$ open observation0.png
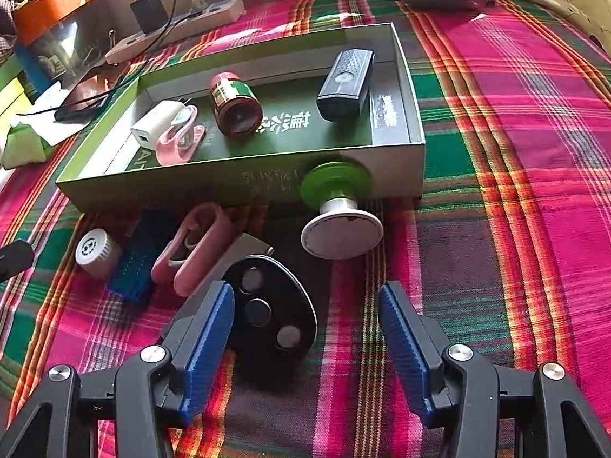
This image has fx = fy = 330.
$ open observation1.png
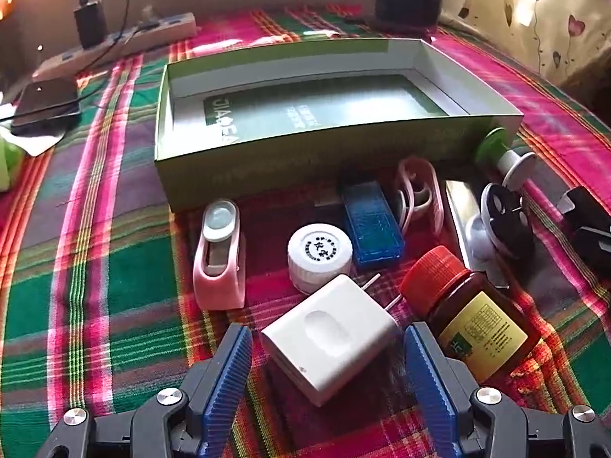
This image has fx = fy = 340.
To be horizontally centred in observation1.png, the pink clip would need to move left.
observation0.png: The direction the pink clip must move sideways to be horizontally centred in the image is right.
